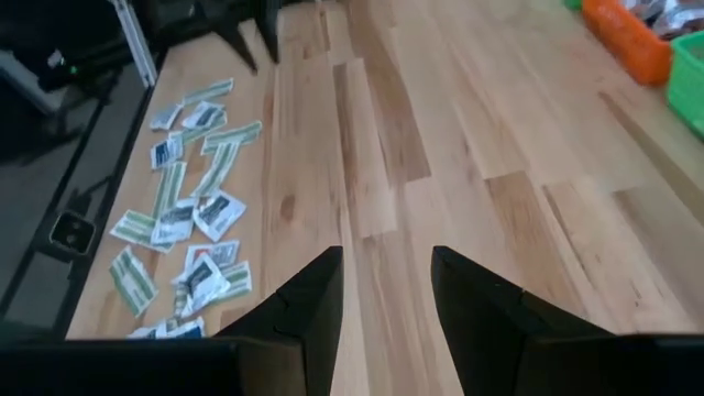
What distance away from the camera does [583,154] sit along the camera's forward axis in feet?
1.047

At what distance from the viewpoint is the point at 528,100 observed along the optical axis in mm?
370

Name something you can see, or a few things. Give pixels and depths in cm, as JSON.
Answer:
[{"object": "packets", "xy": [188, 209], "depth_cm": 41.3}]

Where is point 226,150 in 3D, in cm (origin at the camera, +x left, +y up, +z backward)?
(17.0, 6.1, -45.7)

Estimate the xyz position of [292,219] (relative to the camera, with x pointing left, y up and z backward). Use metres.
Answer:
(0.069, -0.022, -0.368)

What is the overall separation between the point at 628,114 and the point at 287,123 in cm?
36.5

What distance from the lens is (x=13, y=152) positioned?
2.372 m

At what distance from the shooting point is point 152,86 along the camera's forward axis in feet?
2.001

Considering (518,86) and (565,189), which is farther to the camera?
(518,86)

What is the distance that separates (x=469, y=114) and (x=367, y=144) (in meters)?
0.113

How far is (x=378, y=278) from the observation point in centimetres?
30.7

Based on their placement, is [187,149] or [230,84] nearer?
[187,149]

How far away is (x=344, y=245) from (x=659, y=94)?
0.328 meters

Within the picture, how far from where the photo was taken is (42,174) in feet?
7.316

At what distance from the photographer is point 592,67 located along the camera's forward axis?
1.215 feet

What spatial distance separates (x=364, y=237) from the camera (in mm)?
334

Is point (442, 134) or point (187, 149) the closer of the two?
point (442, 134)

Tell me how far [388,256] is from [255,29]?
50.1 centimetres
